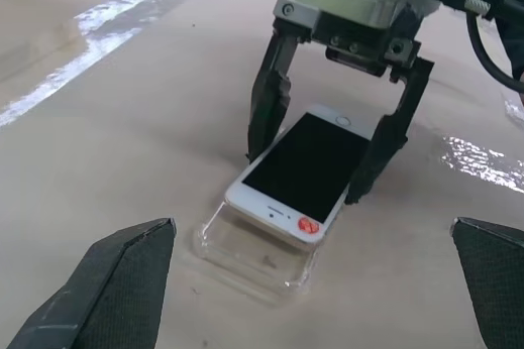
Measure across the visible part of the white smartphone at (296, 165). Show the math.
Real size ≈ 5.3 cm
Endpoints: (268, 149), (346, 194)
Size in the image = √((346 − 268)² + (194 − 149)²) = 90 px
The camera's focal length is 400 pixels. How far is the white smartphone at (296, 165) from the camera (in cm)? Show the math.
Depth = focal length × real size / size in the image = 400 × 5.3 / 90 = 23.6 cm
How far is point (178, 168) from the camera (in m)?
0.229
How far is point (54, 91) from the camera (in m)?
0.252
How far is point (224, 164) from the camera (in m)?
0.238
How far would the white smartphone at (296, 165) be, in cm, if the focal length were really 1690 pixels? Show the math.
Depth = focal length × real size / size in the image = 1690 × 5.3 / 90 = 99.5 cm
